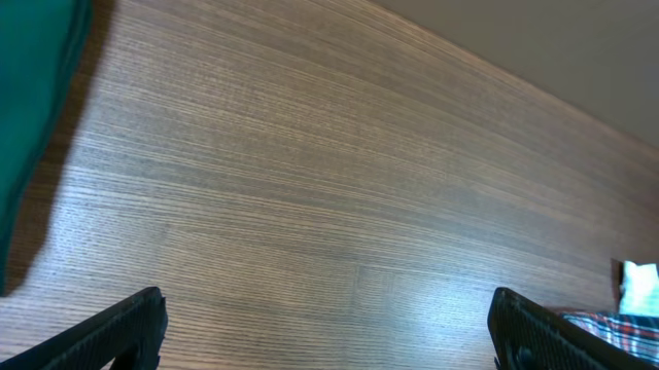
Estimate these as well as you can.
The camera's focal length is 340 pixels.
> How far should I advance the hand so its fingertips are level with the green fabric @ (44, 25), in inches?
6.3 inches
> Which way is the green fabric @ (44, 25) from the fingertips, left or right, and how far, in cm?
left: 18.0 centimetres
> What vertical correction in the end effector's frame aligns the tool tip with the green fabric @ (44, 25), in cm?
up: 7.2 centimetres
